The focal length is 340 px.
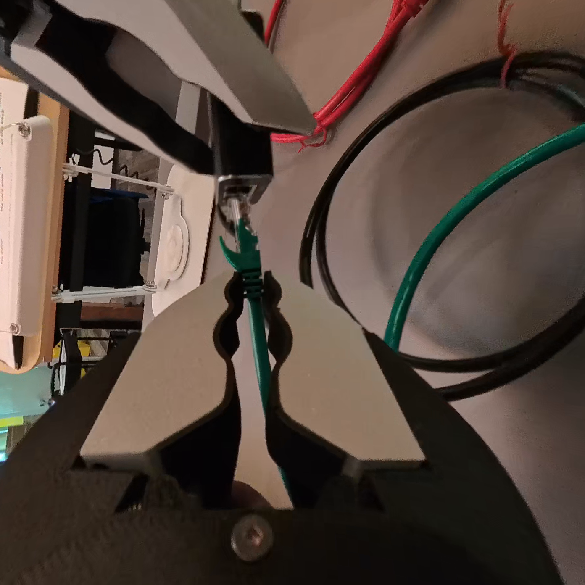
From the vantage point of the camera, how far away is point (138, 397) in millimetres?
71

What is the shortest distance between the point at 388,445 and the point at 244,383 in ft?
0.838

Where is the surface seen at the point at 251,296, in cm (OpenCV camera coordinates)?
(-1.7, 0.2, 12.9)

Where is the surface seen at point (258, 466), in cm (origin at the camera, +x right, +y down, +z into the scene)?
(-3.0, 15.0, 28.3)

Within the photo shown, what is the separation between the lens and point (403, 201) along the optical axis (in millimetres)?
198

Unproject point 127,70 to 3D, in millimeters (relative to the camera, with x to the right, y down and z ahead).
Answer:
(-71, -95, 141)

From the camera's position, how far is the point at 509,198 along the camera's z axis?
0.524 ft

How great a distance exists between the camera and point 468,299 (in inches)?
6.63

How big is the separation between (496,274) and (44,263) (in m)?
0.368

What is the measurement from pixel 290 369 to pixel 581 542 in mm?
137

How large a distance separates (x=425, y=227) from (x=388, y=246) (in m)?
0.022

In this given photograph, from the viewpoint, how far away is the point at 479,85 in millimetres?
169

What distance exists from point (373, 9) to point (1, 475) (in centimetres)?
28.6

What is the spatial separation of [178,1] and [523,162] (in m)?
0.126

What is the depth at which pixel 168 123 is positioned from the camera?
0.506 ft

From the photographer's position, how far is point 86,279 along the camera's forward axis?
1.821m

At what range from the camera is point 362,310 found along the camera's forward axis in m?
0.214

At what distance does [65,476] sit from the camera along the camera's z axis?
0.180 ft
